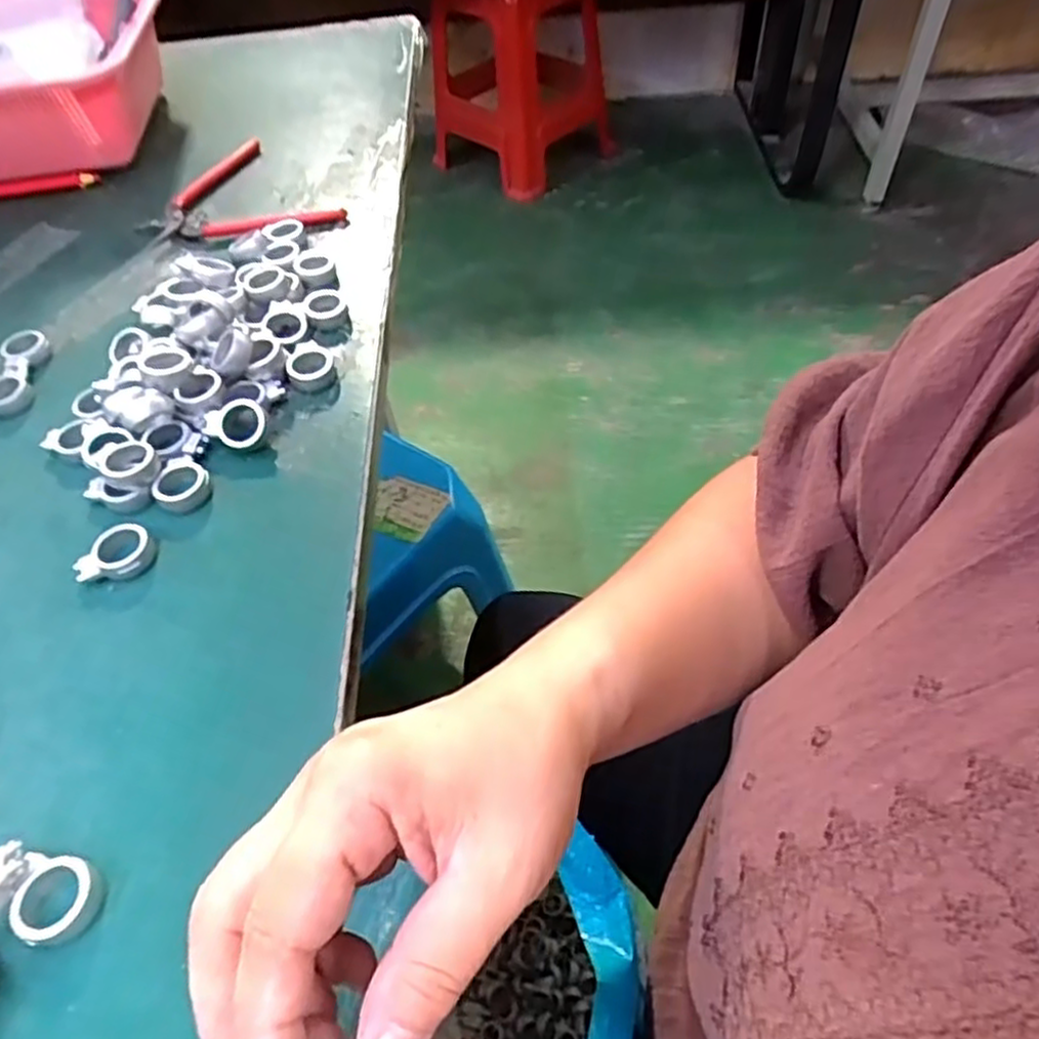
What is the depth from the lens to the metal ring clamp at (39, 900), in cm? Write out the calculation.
Edge pixels: (7, 899), (103, 899)
Physical size across the line of sight ≈ 3.2 cm
Size in the image = 103 - 7 = 96 px
Focal length ≈ 740 px
Depth = focal length * physical size / size in the image = 740 * 3.2 / 96 = 24.7 cm
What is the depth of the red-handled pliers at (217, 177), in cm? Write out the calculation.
Edge pixels: (157, 235), (347, 211)
Physical size across the line of sight ≈ 14.1 cm
Size in the image = sqrt((347 - 157)^2 + (235 - 211)^2) = 192 px
Depth = focal length * physical size / size in the image = 740 * 14.1 / 192 = 54.3 cm
